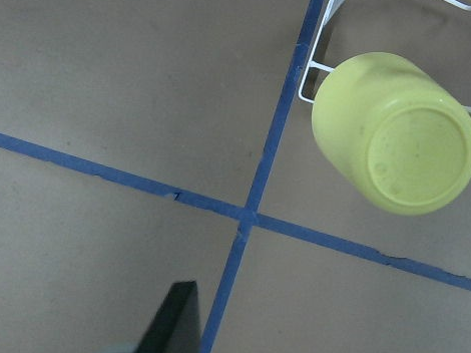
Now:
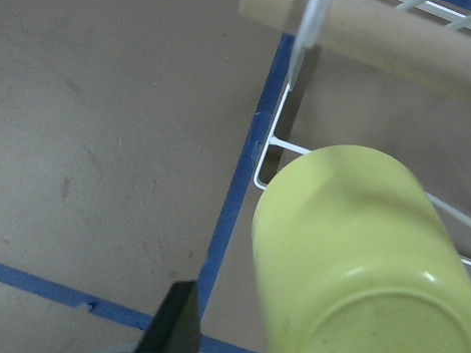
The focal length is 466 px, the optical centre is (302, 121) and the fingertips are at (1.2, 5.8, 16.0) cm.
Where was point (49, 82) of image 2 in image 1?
[136, 24]
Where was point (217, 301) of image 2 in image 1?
[271, 188]
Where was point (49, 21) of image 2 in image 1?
out of view
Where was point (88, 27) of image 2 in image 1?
out of view
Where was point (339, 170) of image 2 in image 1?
[377, 63]
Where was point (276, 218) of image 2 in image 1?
[338, 90]
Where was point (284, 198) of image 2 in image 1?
[341, 80]
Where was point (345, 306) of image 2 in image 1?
[395, 116]
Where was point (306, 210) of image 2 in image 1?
[359, 82]
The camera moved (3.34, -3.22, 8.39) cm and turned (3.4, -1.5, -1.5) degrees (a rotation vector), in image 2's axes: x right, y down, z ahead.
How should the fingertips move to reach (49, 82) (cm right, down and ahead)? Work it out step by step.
Match in image 1: (136, 24)
Lens distortion: small
Without the rotation = (136, 24) rotated by (-3.4, 1.5, 1.5) degrees = (153, 49)
Disparity in x = 153 - 49 = 104 px
Pixels from centre = 153 - 302 = -149 px
Depth = (focal length × move right - pixels from centre × move ahead) / disparity = (466 × 3.34 - (-149) × 8.39) / 104 = (1556.44 - (-1250.11)) / 104 = 2806.55 / 104 = 27.0 cm
Right of the camera = (x - centre x) × depth / focal length = (49 - 302) × 27.0 / 466 = -14.7 cm
Down from the camera = (y - centre y) × depth / focal length = (82 - 121) × 27.0 / 466 = -2.3 cm
From the fingertips = (right, down, depth) - fingertips = (-14.7, -2.3, 27.0) - (1.2, 5.8, 16.0) = (-15.9, -8.1, 11.0) cm
Would closing now pinch that exact spot? no
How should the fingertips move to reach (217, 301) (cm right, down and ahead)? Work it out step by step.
Match in image 1: (271, 188)
Lens distortion: small
Without the rotation = (271, 188) rotated by (-3.4, 1.5, 1.5) degrees = (281, 216)
Disparity in y = 216 - 301 = -85 px
Pixels from centre = 216 - 121 = 95 px
Depth = (focal length × move down - pixels from centre × move ahead) / disparity = (466 × (-3.22) - 95 × 8.39) / (-85) = (-1500.52 - 797.05) / (-85) = -2297.57 / (-85) = 27.0 cm
Right of the camera = (x - centre x) × depth / focal length = (217 - 302) × 27.0 / 466 = -4.9 cm
Down from the camera = (y - centre y) × depth / focal length = (301 - 121) × 27.0 / 466 = 10.4 cm
From the fingertips = (right, down, depth) - fingertips = (-4.9, 10.4, 27.0) - (1.2, 5.8, 16.0) = (-6.1, 4.6, 11.0) cm
Would closing now pinch that exact spot? no
